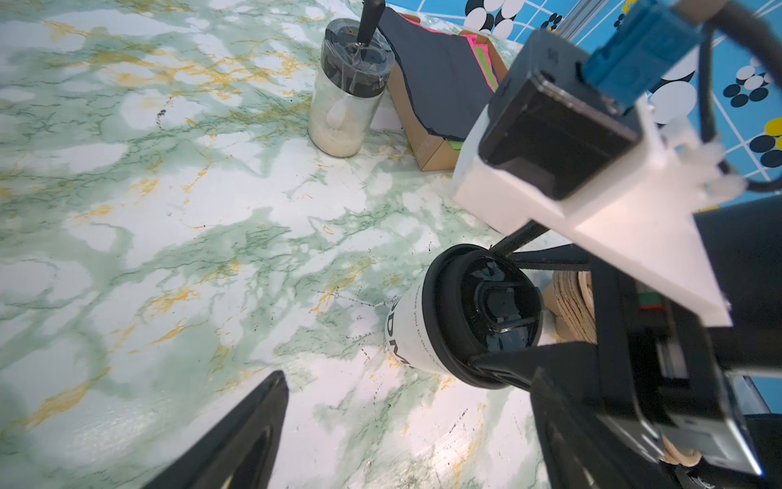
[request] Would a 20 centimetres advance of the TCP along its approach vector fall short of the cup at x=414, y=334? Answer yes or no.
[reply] No
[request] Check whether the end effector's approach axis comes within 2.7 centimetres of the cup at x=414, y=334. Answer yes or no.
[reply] No
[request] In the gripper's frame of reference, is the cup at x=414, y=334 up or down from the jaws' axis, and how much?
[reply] Down: 5.8 centimetres
